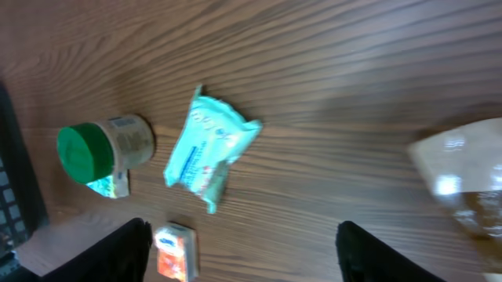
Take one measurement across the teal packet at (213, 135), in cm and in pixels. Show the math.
Real size: about 9.9 cm
Endpoints: (185, 187), (230, 105)
Apparent size = sqrt((230 - 185)^2 + (187 - 105)^2) = 94 px
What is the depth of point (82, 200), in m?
0.474
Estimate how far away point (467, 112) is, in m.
0.171
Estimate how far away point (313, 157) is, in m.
0.232
